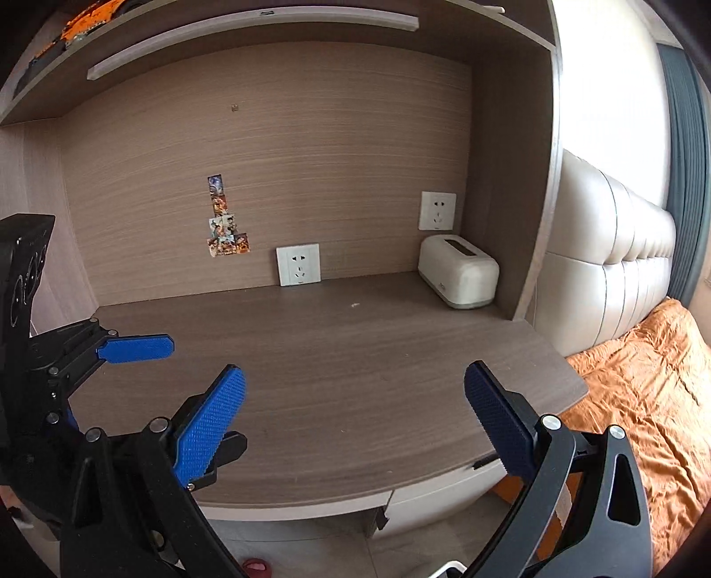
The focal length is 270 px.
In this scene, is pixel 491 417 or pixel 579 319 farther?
pixel 579 319

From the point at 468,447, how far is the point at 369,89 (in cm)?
58.1

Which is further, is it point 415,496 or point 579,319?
point 579,319

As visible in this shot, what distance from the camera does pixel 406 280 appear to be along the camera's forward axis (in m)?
0.585

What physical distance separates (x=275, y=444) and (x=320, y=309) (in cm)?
26.9

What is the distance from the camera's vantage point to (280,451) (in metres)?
0.252

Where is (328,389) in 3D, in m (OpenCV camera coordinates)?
(-0.034, 0.124, 0.334)

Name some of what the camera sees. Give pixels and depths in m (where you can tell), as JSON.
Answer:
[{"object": "orange cover", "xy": [644, 400]}, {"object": "cream tissue box", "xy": [460, 271], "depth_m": 0.454}, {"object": "shelf", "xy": [253, 31]}]

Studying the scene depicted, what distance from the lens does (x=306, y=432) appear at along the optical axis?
275mm

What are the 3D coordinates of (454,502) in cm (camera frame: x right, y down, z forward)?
(24.4, 51.5, 48.8)

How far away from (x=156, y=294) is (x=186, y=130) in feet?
1.194

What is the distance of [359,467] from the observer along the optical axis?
240mm

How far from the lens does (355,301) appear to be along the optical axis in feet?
1.684

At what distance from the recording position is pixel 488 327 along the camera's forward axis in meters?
0.445

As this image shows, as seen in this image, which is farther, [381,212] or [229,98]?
[381,212]

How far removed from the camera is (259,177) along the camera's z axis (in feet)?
1.475

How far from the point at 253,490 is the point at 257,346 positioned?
9.02 inches

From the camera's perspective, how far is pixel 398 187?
1.704 ft
